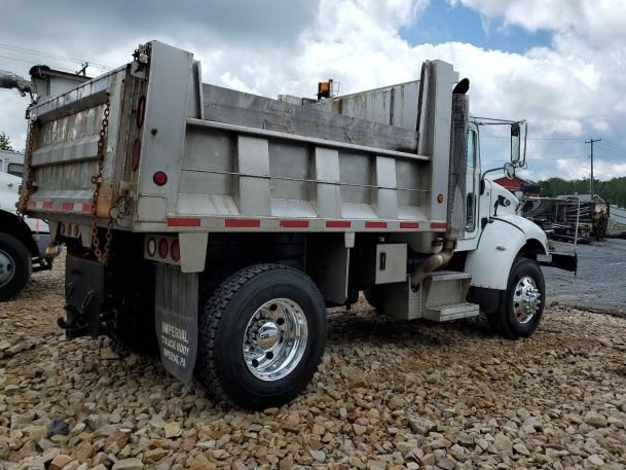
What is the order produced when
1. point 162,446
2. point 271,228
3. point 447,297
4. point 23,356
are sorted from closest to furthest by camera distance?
point 162,446
point 271,228
point 23,356
point 447,297

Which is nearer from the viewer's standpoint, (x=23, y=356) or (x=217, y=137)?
(x=217, y=137)

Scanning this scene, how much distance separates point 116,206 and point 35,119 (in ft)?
7.52

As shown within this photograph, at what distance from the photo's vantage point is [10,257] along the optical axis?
273 inches

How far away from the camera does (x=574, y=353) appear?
5.57 meters

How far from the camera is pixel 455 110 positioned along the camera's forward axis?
17.2 ft

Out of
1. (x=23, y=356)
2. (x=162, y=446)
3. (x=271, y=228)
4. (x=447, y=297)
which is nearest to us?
(x=162, y=446)

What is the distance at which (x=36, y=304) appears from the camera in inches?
273

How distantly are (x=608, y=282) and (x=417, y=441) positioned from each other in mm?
10887

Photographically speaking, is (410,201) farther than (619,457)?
Yes

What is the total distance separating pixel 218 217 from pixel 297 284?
31.3 inches

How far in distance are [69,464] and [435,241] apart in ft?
12.0

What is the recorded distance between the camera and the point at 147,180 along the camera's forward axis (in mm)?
3150

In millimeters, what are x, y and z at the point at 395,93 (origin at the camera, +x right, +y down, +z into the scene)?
(840, -1448, 5316)

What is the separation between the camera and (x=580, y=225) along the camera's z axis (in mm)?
28233

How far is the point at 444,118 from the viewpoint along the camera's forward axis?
198 inches

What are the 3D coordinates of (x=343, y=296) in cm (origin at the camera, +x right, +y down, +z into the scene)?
(26, 52, 441)

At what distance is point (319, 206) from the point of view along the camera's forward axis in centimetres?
403

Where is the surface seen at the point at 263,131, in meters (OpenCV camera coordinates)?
(-0.35, -0.74, 3.70)

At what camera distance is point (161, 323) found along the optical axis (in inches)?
147

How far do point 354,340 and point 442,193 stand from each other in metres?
1.86

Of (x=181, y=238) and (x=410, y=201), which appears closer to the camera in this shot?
(x=181, y=238)

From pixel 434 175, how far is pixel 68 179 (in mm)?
3230
